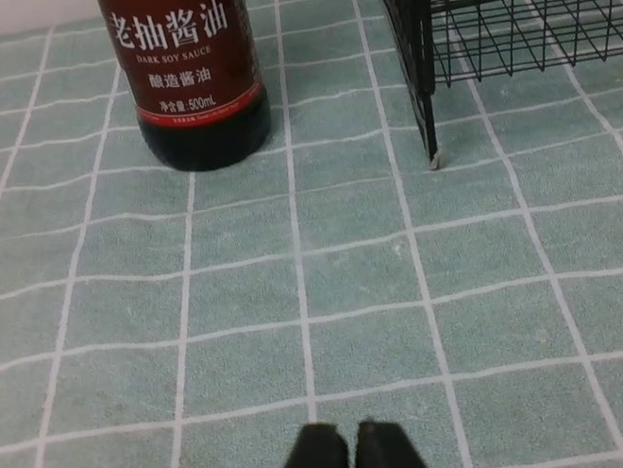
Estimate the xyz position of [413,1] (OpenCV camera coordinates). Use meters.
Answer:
(0.041, -0.092, 0.344)

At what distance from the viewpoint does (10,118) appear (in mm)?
471

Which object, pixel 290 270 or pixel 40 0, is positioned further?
pixel 40 0

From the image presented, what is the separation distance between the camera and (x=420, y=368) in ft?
0.976

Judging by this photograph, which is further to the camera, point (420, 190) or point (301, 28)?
point (301, 28)

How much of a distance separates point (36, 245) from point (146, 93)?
0.083 m

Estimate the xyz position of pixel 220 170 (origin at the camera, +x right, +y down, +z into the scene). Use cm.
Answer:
(-4.3, -3.0, 40.5)

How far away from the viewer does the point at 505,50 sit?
447mm

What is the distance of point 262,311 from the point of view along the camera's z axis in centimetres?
32.9

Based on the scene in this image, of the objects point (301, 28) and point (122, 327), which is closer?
point (122, 327)

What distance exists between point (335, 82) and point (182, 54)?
11.6cm

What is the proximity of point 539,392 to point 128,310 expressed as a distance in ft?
0.529

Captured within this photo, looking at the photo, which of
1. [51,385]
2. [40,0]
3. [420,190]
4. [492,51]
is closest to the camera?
[51,385]

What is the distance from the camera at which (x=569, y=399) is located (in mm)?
279

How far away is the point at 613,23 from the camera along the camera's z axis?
46.0 centimetres

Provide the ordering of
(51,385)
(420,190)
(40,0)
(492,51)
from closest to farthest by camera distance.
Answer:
1. (51,385)
2. (420,190)
3. (492,51)
4. (40,0)

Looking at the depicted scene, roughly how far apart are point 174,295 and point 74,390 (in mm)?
55

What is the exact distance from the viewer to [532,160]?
0.381 m

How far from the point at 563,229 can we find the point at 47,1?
365mm

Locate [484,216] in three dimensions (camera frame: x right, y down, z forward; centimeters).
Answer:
(7.3, -0.7, 35.6)

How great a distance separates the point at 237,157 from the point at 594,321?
183 mm

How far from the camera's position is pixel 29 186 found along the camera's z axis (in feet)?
1.364

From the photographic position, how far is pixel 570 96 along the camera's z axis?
16.38 inches
